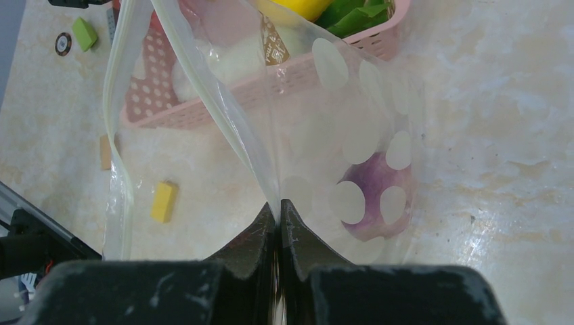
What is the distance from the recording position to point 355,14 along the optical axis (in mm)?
245

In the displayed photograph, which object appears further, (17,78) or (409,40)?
(17,78)

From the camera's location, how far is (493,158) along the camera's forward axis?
0.824 feet

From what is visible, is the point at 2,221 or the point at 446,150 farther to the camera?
the point at 2,221

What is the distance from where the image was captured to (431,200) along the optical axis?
26.8 cm

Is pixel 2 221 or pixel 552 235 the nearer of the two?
pixel 552 235

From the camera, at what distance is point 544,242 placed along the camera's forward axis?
235 mm

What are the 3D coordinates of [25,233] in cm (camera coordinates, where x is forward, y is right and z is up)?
(49.0, -44.4, -11.6)

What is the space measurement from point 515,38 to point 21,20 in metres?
0.78

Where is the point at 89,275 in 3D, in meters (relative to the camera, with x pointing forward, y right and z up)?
(0.033, -0.023, -0.013)

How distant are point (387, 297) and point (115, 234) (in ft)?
1.58

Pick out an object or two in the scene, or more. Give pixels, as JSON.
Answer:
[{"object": "purple onion", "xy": [376, 196]}]

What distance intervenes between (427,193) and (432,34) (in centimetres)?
15.0

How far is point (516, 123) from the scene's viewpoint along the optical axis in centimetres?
24.5

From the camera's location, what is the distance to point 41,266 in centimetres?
46.5

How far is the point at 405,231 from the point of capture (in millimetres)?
275

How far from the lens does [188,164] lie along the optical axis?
379 mm

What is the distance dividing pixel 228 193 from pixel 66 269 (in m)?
0.32
